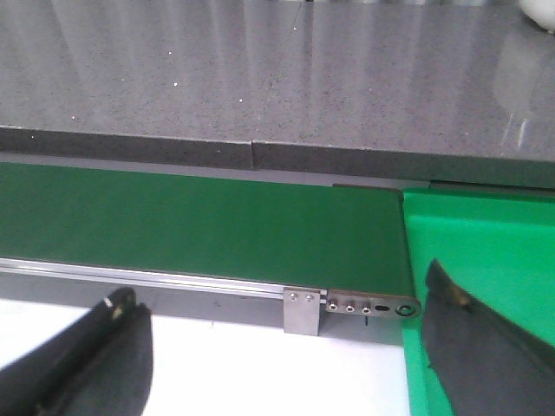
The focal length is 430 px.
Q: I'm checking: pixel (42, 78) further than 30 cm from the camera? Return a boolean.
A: True
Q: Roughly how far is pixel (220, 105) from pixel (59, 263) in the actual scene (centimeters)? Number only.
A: 30.0
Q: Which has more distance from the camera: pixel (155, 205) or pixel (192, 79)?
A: pixel (192, 79)
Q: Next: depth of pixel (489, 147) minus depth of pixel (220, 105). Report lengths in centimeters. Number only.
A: -9.3
